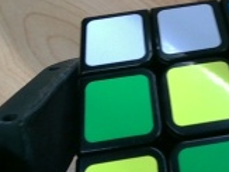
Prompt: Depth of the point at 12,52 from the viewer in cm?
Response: ~16.0 centimeters

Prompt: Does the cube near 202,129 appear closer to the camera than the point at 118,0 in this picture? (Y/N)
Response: Y

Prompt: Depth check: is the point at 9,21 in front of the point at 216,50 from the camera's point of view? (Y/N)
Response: N

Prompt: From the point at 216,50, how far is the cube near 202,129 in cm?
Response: ~1.8 centimeters

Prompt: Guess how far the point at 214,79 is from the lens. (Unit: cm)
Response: ~6.1 centimeters

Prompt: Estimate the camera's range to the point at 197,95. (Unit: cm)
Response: ~6.0 centimeters

